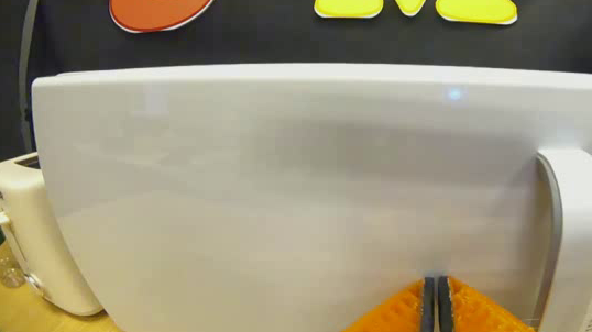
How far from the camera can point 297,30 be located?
1.732 ft

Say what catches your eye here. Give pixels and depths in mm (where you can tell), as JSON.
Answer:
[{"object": "vertical door handle", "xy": [578, 241], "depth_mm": 95}, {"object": "closed microwave door", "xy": [297, 208], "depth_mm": 147}, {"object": "toaster", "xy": [35, 235]}]

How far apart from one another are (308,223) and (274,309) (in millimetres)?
63

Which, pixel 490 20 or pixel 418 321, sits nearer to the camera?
pixel 418 321

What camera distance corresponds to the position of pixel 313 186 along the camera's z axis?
0.467 feet

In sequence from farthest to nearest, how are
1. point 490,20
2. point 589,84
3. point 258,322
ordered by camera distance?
point 490,20
point 258,322
point 589,84

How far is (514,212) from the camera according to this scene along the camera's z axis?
0.410ft

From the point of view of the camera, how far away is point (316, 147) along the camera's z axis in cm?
13.7

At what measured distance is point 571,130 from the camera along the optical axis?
0.11 m

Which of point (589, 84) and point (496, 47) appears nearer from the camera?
point (589, 84)

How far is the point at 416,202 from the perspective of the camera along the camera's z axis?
133mm

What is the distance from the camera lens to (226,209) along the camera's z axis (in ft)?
0.51

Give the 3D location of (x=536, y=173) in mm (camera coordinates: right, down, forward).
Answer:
(96, 6, 118)

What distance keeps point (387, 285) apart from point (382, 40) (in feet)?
1.52

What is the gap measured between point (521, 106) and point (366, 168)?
0.220 feet

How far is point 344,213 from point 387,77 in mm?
64

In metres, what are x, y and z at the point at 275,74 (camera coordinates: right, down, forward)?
(-0.009, -0.039, 0.133)

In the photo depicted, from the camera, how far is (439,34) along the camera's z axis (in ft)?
1.58
